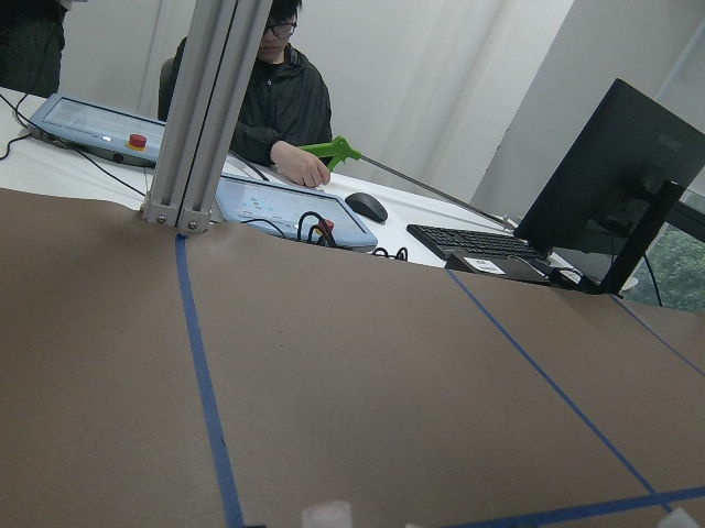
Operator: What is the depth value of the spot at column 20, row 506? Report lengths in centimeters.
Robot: 25.3
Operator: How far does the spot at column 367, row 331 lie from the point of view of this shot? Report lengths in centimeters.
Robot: 52.8
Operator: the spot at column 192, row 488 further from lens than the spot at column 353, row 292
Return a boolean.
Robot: False
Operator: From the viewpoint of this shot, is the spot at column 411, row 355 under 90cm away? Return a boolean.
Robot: True
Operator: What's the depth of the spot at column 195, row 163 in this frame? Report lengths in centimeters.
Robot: 52.4
